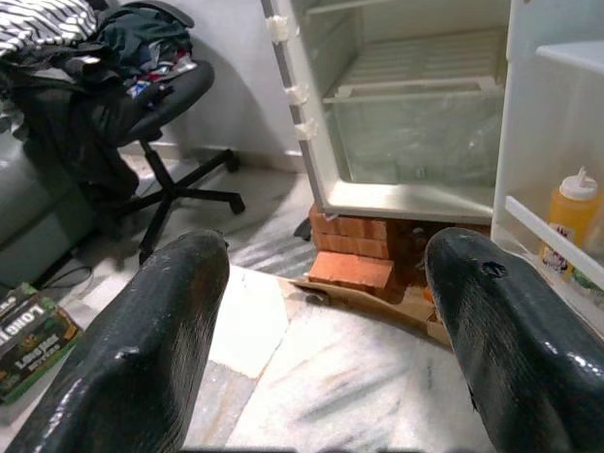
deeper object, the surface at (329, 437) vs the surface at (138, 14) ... The surface at (138, 14).
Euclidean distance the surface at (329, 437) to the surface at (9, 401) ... 854 mm.
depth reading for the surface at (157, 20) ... 1195 mm.
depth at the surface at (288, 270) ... 1149 mm.
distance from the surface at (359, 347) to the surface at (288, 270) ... 331 mm.
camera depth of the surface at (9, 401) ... 1026 mm.
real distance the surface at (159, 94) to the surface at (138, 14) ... 305 mm.
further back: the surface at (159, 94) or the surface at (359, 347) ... The surface at (159, 94).
